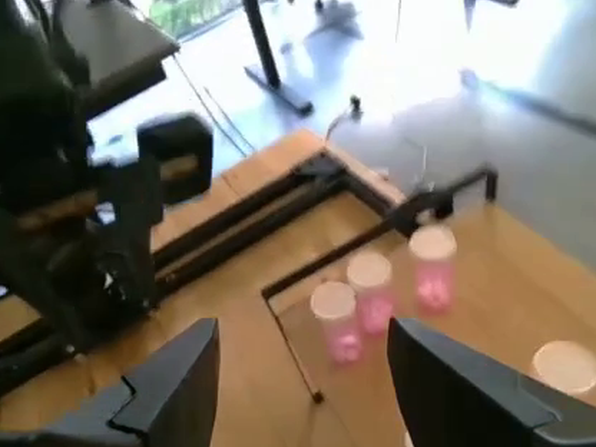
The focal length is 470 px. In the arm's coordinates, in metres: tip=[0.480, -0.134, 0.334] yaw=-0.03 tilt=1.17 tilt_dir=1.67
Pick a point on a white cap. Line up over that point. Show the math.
White cap: at (431, 245)
Going straight down, the gripper lands: below the picture
Error right in the picture ≈ 0.055 m
Error up in the picture ≈ 0.141 m
Picture right, in the arm's axes = (cos(yaw), sin(yaw)) = (cos(-0.03), sin(-0.03)) = (1.000, -0.030)
Picture up, in the arm's axes = (-sin(yaw), cos(yaw)) = (0.030, 1.000)
Move = error right * picture right + error up * picture up = 0.055 * (1.000, -0.030) + 0.141 * (0.030, 1.000) = (0.059, 0.139) m
Goal = tip + move = (0.480, -0.134) + (0.059, 0.139) = (0.539, 0.005) m
Length of the move = sqrt(0.059^2 + 0.139^2) = 0.151 m
Lined up already (within 0.02 m)? 0.151 >= 0.02, so no
